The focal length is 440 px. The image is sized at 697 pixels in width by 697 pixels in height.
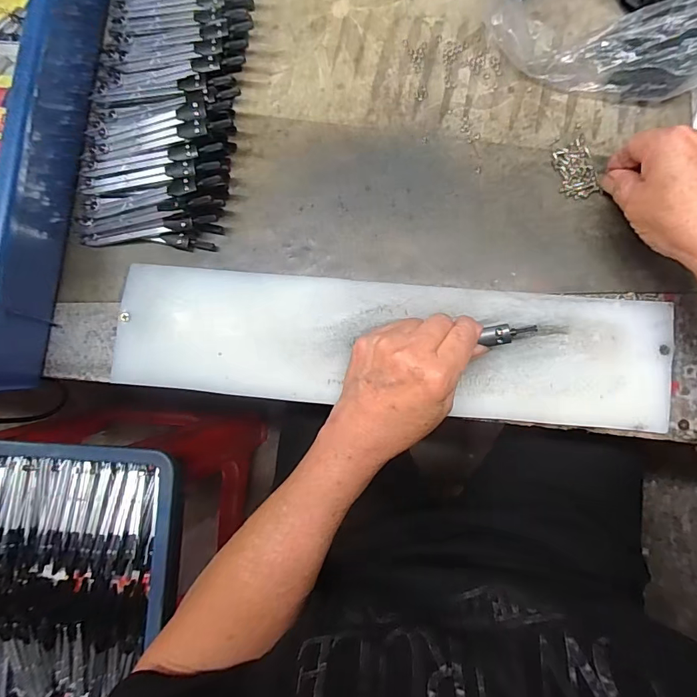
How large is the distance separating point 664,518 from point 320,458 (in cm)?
92.3

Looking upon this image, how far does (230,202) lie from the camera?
1.131 feet

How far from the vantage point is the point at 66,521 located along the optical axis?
0.454m

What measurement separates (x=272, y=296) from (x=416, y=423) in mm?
146

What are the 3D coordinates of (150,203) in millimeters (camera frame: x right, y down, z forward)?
(-147, -108, 328)

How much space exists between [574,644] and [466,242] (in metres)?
0.256

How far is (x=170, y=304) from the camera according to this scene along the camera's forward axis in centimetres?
33.2

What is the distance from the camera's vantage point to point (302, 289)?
0.335m

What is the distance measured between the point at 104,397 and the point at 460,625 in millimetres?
976

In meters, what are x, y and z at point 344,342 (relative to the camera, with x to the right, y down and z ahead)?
(-0.003, -0.004, 0.324)

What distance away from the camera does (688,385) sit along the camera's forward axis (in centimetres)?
31.5

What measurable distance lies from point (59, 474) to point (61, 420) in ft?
1.651

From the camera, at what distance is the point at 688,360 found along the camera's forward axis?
31.7 centimetres

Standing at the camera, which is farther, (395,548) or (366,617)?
(395,548)

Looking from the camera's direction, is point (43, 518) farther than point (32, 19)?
Yes

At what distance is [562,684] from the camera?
200 mm

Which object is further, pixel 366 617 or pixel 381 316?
pixel 381 316

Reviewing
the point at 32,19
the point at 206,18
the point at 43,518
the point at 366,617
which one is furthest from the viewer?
the point at 43,518

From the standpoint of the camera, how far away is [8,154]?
10.91 inches

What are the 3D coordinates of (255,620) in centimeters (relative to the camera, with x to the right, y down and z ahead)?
(-5.7, 16.5, 26.8)

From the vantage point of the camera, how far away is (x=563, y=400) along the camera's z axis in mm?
311

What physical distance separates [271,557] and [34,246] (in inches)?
10.82

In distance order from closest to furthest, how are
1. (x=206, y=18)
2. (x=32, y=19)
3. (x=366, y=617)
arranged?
1. (x=366, y=617)
2. (x=32, y=19)
3. (x=206, y=18)
